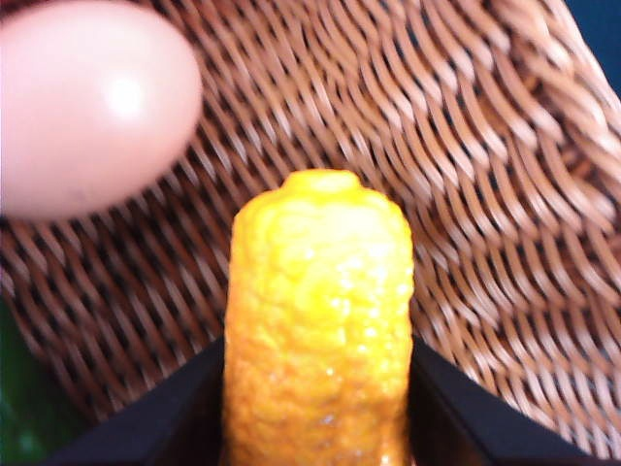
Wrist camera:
Is the spot at (326, 185) in excess of 2 inches from the lens? Answer yes or no. Yes.
How far off is the orange-yellow corn near (319, 319) from whoever took this picture (inches)? Just the number. 3.1
Which is closer to the camera if you compare the spot at (198, 151) and the spot at (184, 53)? spot at (184, 53)
The spot at (435, 77) nearer to the lens than the spot at (178, 184)? Answer yes or no. Yes.
What distance is the spot at (260, 37) from the camera at (inches)? Just the number. 5.5
Give me the range from the camera to the spot at (582, 369). [inches] Just the number. 4.7
How far is it from the orange-yellow corn near (319, 319) over to the spot at (198, 151) (inches)? Just the number. 3.2
